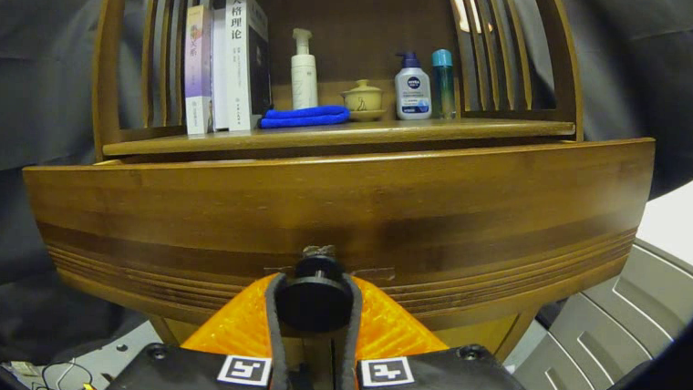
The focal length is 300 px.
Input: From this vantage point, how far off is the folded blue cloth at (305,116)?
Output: 436 millimetres.
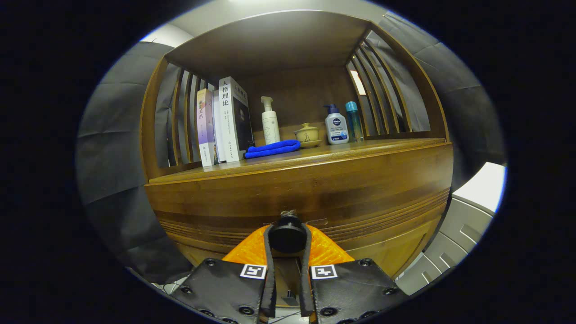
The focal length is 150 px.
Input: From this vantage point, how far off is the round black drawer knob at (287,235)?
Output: 116 millimetres.
